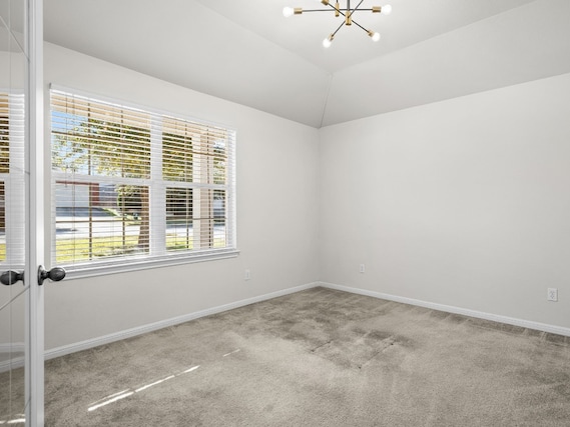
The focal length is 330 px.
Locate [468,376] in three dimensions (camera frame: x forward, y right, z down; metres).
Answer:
(2.34, 1.33, 1.18)

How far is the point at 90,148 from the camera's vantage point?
296cm

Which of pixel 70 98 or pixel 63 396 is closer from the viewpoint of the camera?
pixel 63 396

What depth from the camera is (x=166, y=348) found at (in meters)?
2.90

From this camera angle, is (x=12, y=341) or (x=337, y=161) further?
(x=337, y=161)

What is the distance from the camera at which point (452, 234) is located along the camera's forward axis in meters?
3.83

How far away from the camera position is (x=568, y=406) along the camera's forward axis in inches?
77.5

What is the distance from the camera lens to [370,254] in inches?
180

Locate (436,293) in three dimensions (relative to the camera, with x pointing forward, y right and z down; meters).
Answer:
(3.96, 1.85, 0.98)

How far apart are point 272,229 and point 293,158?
109 cm

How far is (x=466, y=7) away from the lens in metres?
2.71

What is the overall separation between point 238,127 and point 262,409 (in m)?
3.13

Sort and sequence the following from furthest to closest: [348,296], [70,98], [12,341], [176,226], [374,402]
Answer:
[348,296] > [176,226] > [70,98] > [374,402] > [12,341]

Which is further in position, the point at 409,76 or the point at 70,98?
the point at 409,76

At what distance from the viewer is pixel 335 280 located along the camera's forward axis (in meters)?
5.01

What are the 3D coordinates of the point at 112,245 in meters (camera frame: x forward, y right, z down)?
(3.12, -1.59, 0.30)

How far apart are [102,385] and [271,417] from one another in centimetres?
123

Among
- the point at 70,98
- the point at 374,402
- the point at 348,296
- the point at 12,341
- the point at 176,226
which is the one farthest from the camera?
the point at 348,296

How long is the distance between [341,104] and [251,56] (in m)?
1.55

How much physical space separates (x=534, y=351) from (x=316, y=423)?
2.15m

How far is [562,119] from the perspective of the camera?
3098 mm

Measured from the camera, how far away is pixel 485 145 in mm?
3566

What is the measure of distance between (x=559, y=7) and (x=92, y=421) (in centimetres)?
446
